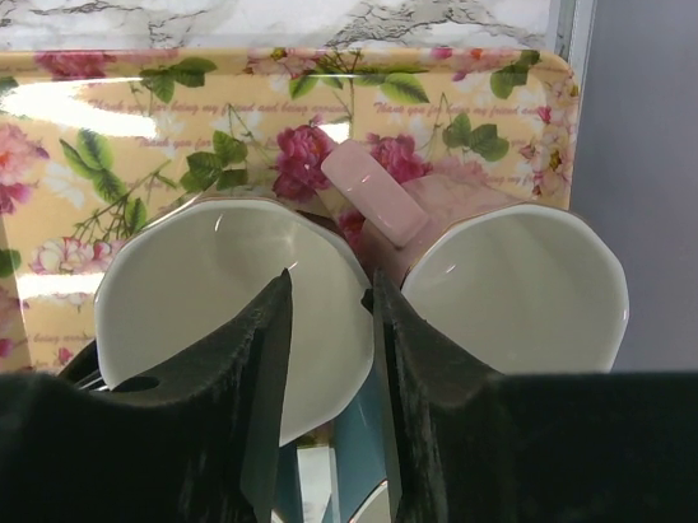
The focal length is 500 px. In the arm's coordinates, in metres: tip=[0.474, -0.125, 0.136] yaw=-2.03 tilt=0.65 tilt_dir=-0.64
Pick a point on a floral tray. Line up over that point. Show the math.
Floral tray: at (70, 146)
Where the gripper would land: (310, 209)
Error right in the image ≈ -0.113 m
Error up in the image ≈ 0.034 m
Image right, in the arm's axes = (cos(yaw), sin(yaw)) = (cos(-2.03), sin(-2.03)) = (-0.443, -0.896)
Image up, in the arm's axes = (-sin(yaw), cos(yaw)) = (0.896, -0.443)
Move = error right × image right + error up × image up = -0.113 × (-0.443, -0.896) + 0.034 × (0.896, -0.443) = (0.081, 0.086) m
Goal = tip + move = (0.474, -0.125) + (0.081, 0.086) = (0.555, -0.039) m
Distance to move = √(0.081² + 0.086²) = 0.118 m
Lined up to begin with (within 0.02 m)? 0.118 ≥ 0.02, so no
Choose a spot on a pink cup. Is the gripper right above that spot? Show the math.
Pink cup: at (529, 316)
Where the gripper would land: (310, 209)
Error right in the image ≈ 0.082 m
Error up in the image ≈ -0.031 m
Image right, in the arm's axes = (cos(yaw), sin(yaw)) = (cos(-2.03), sin(-2.03)) = (-0.443, -0.896)
Image up, in the arm's axes = (-sin(yaw), cos(yaw)) = (0.896, -0.443)
Move = error right × image right + error up × image up = 0.082 × (-0.443, -0.896) + (-0.031) × (0.896, -0.443) = (-0.064, -0.060) m
Goal = tip + move = (0.474, -0.125) + (-0.064, -0.060) = (0.410, -0.185) m
Distance to move = √((-0.064)² + (-0.060)²) = 0.088 m
Lined up (within 0.02 m)? 0.088 ≥ 0.02, so no
